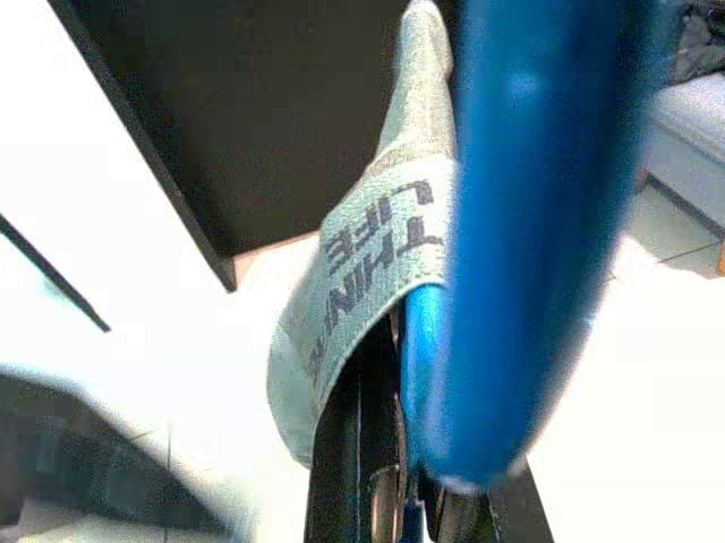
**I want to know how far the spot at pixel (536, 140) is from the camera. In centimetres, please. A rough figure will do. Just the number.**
5

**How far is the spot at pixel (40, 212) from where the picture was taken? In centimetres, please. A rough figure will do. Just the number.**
95

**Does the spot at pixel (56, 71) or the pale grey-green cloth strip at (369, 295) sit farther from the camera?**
spot at pixel (56, 71)

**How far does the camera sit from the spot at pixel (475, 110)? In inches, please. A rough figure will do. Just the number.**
2

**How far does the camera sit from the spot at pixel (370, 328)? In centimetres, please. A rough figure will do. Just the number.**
8

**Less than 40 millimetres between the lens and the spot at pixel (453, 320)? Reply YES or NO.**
NO.

